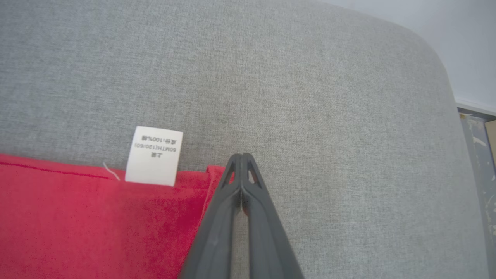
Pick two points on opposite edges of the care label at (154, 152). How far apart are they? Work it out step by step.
Physical size ≈ 3.5 cm
Edge pixels: (149, 183), (158, 128)
Size in the image = √((158 - 149)² + (183 - 128)²) = 56 px
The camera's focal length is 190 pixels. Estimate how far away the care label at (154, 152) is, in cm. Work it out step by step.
Depth = focal length × physical size / size in the image = 190 × 3.5 / 56 = 11.9 cm
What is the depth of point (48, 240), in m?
0.097
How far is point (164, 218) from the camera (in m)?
0.112
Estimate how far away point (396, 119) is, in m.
0.178
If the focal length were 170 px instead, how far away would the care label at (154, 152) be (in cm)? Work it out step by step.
Depth = focal length × physical size / size in the image = 170 × 3.5 / 56 = 10.6 cm
